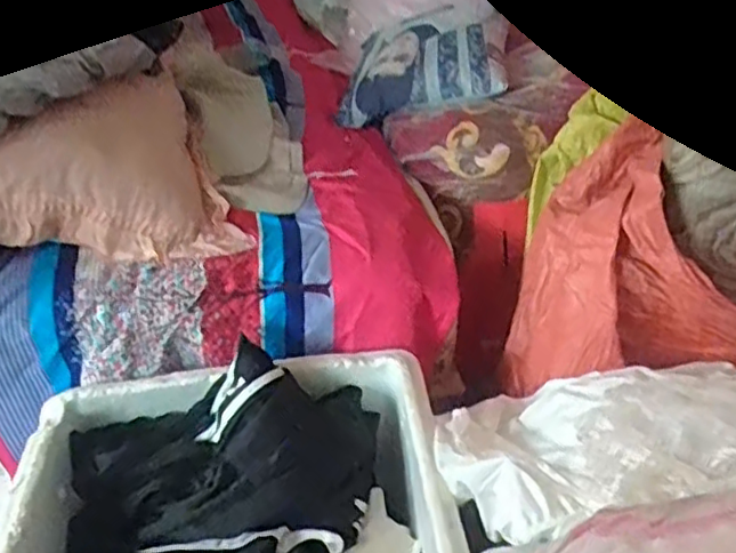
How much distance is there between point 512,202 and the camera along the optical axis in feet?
3.769

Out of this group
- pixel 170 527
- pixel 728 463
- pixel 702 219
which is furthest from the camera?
pixel 702 219

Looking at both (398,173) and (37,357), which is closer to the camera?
(37,357)

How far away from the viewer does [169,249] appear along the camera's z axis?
3.131ft

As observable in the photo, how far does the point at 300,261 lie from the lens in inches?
37.60

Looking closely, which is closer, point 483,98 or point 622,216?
point 622,216

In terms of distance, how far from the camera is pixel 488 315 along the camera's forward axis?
121.0 centimetres

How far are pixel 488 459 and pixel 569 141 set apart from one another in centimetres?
46.7

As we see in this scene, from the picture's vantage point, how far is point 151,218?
957mm

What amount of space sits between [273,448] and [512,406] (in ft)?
1.046

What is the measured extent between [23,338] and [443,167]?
63.5cm

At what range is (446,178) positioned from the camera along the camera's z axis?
1.154 metres

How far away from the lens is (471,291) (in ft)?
3.963

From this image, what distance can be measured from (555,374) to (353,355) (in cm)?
26.2

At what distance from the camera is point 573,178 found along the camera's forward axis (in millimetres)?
1006

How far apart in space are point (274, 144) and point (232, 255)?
27.2cm

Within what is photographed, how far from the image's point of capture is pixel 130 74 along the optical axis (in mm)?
1053

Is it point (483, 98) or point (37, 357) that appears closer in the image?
point (37, 357)

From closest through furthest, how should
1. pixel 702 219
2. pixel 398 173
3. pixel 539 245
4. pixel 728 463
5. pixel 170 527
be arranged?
pixel 728 463 → pixel 170 527 → pixel 702 219 → pixel 539 245 → pixel 398 173

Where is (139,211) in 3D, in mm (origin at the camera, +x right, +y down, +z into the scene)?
(-288, -81, 951)

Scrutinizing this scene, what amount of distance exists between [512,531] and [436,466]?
125 mm

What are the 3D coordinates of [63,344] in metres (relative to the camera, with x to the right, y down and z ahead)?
(-0.377, 0.084, 0.931)

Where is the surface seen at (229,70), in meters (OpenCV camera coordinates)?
(-0.234, -0.350, 1.279)
